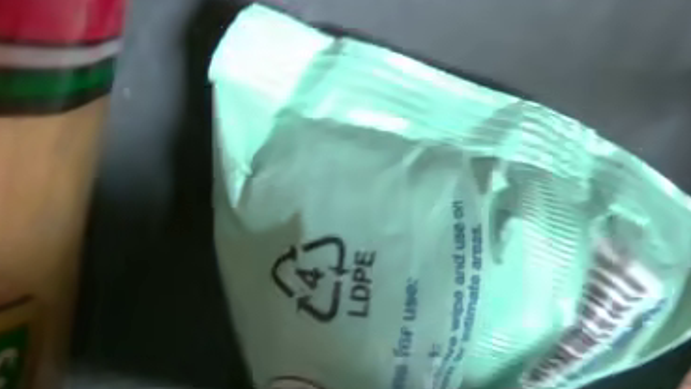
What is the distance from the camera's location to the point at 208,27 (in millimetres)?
79

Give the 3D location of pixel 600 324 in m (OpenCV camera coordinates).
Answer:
(0.039, 0.020, 0.090)

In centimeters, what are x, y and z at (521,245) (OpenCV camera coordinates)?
(2.5, 0.7, 8.5)

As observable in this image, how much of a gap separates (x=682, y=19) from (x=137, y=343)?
99mm

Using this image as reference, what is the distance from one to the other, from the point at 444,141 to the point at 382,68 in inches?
0.53

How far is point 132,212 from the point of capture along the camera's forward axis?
84mm

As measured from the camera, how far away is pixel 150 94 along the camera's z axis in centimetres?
8.0

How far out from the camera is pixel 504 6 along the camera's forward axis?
8.7 cm

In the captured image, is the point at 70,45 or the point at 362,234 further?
the point at 362,234

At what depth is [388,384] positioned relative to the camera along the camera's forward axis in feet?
0.239

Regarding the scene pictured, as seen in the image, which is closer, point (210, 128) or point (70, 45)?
point (70, 45)

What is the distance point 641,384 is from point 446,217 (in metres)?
0.055

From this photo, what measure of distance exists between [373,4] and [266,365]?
49 millimetres

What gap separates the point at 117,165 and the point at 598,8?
0.073m

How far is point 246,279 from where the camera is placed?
0.260ft

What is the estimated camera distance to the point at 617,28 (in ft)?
0.305

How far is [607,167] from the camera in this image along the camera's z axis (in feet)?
0.307

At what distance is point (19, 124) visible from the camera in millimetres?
53

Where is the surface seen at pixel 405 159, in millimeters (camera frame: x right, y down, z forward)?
(8, -5, 82)

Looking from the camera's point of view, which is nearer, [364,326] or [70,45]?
[70,45]

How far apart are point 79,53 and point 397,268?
0.043m
